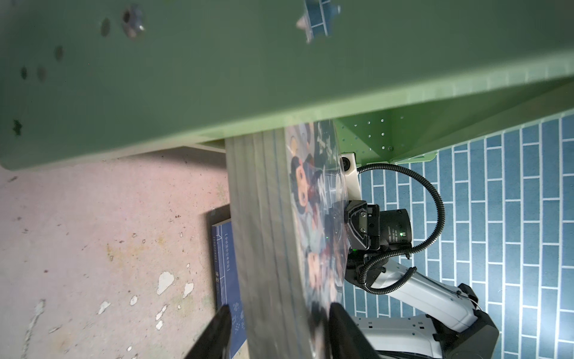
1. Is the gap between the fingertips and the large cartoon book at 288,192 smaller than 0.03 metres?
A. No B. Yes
A
